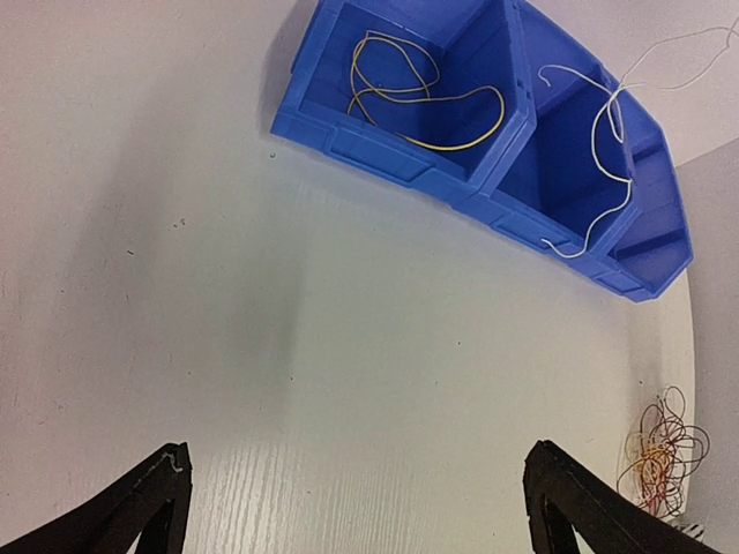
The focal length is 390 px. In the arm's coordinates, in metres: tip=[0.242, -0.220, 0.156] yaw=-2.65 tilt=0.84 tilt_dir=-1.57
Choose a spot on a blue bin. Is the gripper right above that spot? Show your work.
Blue bin: pixel (473, 37)
Spot straight below the gripper: (242, 417)
Error right in the picture ≈ 0.170 m
Error up in the picture ≈ 0.335 m
Picture right, in the arm's axes = (cos(yaw), sin(yaw)) = (cos(-2.65), sin(-2.65)) = (-0.882, -0.472)
Picture up, in the arm's axes = (-sin(yaw), cos(yaw)) = (0.472, -0.882)
Move = error right × picture right + error up × picture up = 0.170 × (-0.882, -0.472) + 0.335 × (0.472, -0.882) = (0.008, -0.376) m
Goal = tip + move = (0.242, -0.220) + (0.008, -0.376) = (0.250, -0.596) m
Length of the move = √(0.008² + (-0.376)²) = 0.376 m
Lined up (within 0.02 m)? 0.376 ≥ 0.02, so no
